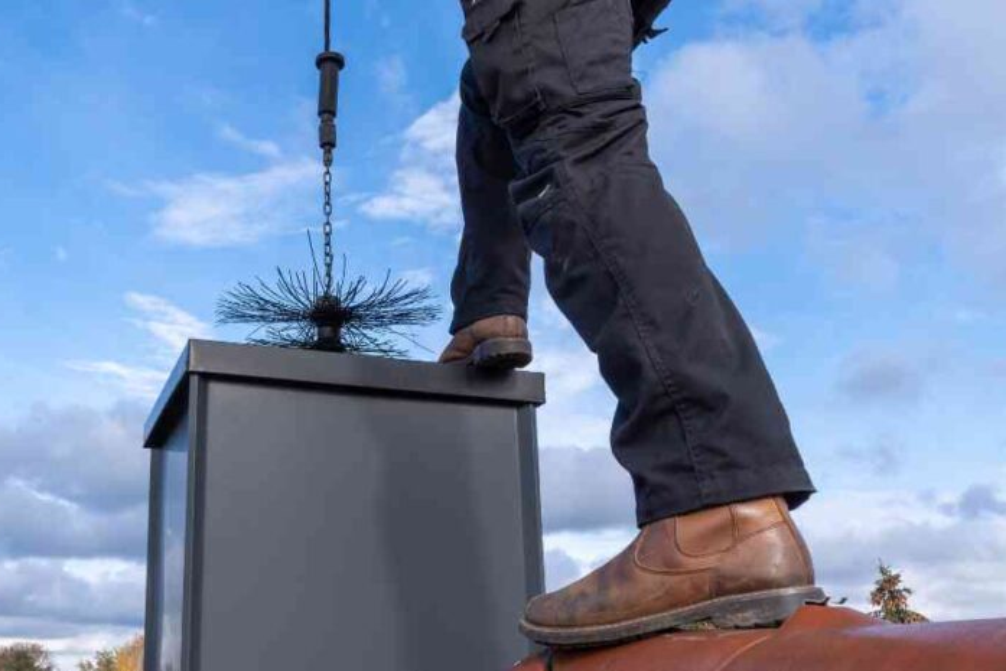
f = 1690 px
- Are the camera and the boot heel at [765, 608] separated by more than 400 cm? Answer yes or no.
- no
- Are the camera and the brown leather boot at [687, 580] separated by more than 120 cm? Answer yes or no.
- yes
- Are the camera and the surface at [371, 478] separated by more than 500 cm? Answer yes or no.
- no
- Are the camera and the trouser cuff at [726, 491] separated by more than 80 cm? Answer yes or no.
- yes
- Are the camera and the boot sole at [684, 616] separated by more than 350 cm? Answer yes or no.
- no
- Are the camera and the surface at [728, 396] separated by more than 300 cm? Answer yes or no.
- no
